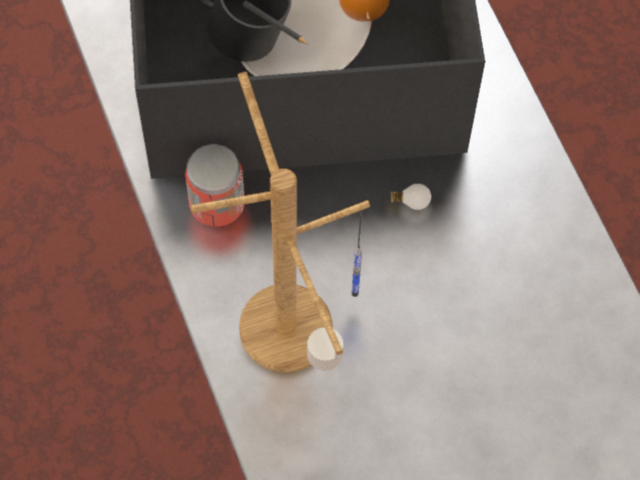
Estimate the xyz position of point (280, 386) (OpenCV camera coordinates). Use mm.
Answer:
(-47, 173, 1930)

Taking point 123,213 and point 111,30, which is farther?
point 123,213

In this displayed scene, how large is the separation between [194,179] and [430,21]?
0.42 meters

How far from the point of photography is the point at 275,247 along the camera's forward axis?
5.672 feet

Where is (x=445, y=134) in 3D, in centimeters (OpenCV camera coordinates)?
(15.4, -13.0, 201.6)

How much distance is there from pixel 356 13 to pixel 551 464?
1.921ft

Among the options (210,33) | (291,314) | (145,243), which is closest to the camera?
(291,314)

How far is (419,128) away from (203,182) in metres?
0.28

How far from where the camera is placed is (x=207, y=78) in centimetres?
210.4

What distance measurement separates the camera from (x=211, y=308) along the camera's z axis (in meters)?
1.97

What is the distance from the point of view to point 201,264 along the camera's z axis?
6.548ft

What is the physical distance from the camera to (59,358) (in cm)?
275.8

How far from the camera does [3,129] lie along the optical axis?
2.94 meters

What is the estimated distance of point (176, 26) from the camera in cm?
213.7

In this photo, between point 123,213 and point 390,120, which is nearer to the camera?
point 390,120

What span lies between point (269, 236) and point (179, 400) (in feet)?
2.58

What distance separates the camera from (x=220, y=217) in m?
1.99
